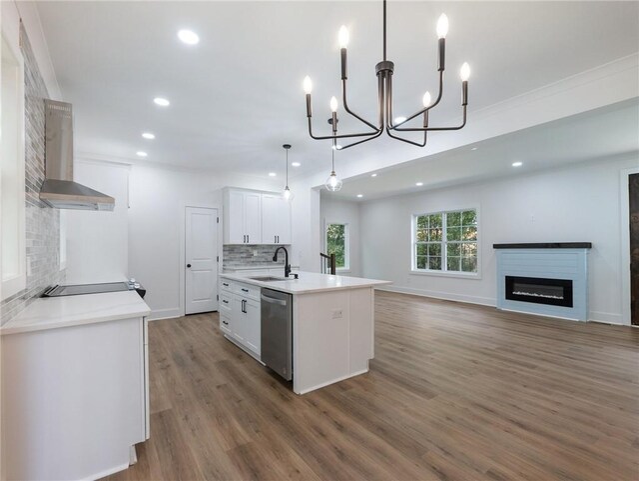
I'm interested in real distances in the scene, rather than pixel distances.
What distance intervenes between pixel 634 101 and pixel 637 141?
2.63 meters

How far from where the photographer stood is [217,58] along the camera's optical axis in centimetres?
240

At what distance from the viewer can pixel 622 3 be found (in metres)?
1.85

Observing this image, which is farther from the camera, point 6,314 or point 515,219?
point 515,219

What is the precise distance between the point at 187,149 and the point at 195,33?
2.76m

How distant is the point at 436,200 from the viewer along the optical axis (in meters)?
7.51

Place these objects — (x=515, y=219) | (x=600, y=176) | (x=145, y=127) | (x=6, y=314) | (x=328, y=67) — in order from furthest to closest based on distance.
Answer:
(x=515, y=219), (x=600, y=176), (x=145, y=127), (x=328, y=67), (x=6, y=314)

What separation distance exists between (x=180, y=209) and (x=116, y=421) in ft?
14.2

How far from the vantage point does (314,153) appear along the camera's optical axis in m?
4.79

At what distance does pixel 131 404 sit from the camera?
5.79 ft

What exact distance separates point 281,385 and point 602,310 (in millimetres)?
5689

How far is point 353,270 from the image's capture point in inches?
374

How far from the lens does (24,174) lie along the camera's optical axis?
174 cm

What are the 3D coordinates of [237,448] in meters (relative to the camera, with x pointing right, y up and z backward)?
(-0.52, -1.32, -1.90)

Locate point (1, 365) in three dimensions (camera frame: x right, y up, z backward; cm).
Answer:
(-152, -60, -143)

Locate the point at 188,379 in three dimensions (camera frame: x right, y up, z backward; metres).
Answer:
(-1.26, -1.33, -2.88)

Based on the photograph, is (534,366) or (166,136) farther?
(166,136)

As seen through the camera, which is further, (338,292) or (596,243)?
(596,243)

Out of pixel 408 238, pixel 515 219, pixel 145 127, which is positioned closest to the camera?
pixel 145 127

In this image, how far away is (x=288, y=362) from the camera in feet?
8.82

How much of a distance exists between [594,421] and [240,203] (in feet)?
18.0

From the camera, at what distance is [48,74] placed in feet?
8.14

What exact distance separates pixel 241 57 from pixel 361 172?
290 cm
